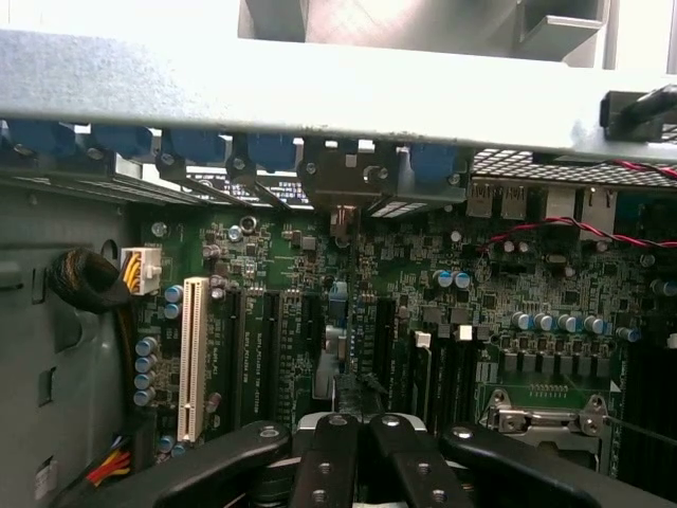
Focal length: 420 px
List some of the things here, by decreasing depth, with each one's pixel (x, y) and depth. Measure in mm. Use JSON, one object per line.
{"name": "green motherboard", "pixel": [442, 318], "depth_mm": 229}
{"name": "white power connector", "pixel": [150, 272], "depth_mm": 209}
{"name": "black cable bundle", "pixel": [84, 278], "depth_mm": 168}

